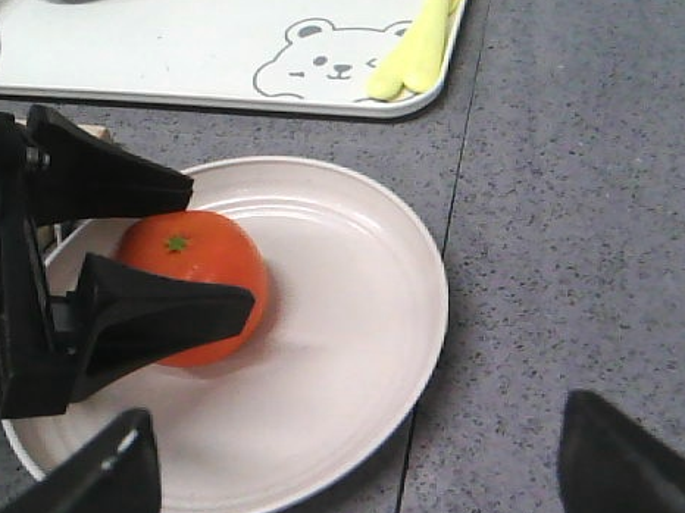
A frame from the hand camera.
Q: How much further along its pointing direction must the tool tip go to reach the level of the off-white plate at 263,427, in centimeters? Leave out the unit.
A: 16.1
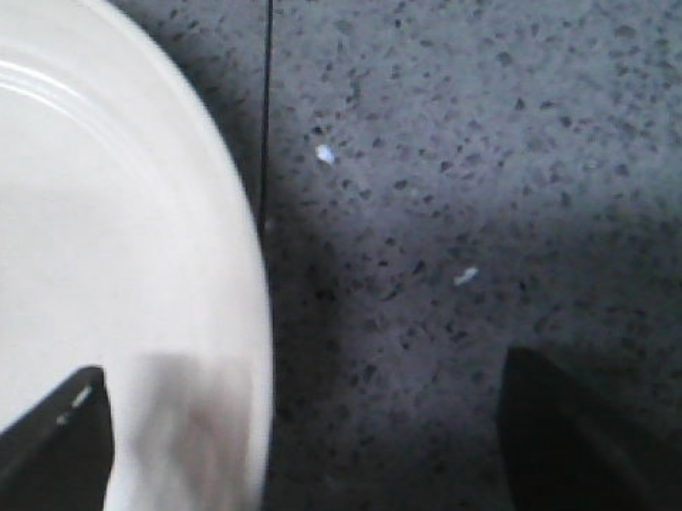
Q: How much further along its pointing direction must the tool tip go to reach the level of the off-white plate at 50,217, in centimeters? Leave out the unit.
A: 4.4
